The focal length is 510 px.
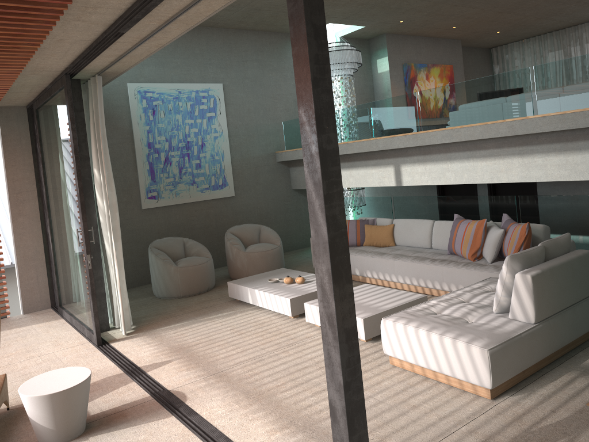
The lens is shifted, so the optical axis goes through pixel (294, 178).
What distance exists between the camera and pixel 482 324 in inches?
149

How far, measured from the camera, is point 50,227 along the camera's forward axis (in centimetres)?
693

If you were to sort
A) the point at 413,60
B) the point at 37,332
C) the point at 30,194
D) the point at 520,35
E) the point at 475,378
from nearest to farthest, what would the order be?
1. the point at 475,378
2. the point at 37,332
3. the point at 30,194
4. the point at 413,60
5. the point at 520,35

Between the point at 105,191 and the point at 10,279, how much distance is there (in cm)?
565

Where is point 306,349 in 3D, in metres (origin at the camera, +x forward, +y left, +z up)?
(4.72, -0.11, -1.58)

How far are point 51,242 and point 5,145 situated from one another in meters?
1.56

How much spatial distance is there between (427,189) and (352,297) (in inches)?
292

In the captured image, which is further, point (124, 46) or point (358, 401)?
point (124, 46)

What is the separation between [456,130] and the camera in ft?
21.3

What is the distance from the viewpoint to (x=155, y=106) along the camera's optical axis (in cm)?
845

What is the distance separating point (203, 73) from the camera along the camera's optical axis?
9.03 m

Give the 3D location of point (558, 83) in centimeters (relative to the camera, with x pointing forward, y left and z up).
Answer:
(560, -291, 105)

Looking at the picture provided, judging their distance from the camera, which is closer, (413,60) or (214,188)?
(214,188)

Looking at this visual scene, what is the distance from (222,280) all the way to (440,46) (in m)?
7.78

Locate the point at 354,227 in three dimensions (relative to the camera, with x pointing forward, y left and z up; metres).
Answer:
(7.53, -0.89, -0.73)

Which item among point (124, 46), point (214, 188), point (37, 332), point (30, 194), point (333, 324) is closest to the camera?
point (333, 324)

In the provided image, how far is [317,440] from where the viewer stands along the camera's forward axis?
3.17 metres

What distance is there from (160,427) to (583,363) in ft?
10.3

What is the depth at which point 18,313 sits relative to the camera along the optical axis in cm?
996

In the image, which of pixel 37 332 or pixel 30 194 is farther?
pixel 30 194

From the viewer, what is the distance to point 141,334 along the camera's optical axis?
225 inches

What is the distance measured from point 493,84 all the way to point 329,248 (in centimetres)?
478

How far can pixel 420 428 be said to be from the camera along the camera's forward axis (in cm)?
318
